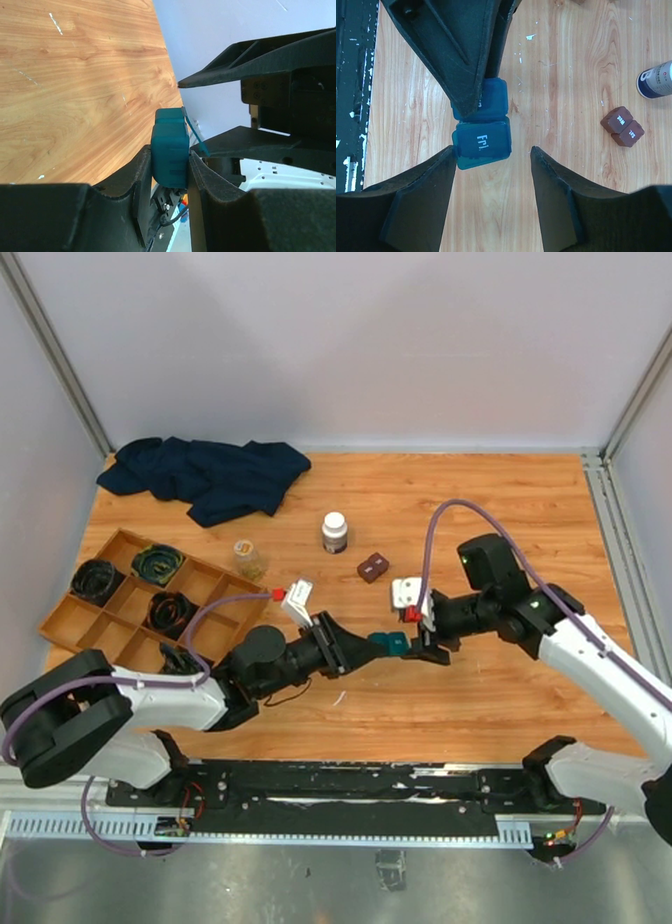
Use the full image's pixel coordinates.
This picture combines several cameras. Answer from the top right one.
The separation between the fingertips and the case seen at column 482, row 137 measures 1.4 centimeters.
